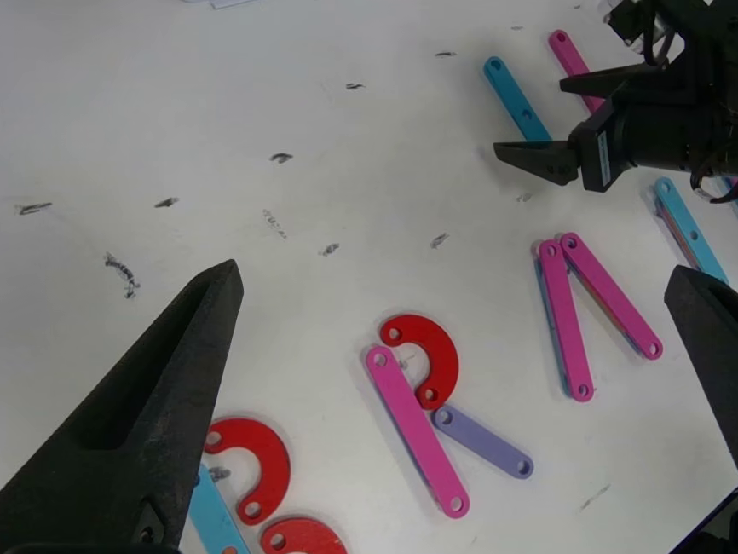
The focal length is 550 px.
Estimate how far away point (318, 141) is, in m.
0.414
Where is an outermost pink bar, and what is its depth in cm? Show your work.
Position in the image: (592, 273)
Opposite edges: (562, 235), (658, 357)
Size in the image = √((658 − 562)² + (357 − 235)²) = 155 px
Real size ≈ 13.1 cm
Depth = focal length × real size / size in the image = 550 × 13.1 / 155 = 46.5 cm
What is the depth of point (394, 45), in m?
0.454
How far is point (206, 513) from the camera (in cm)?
32.6
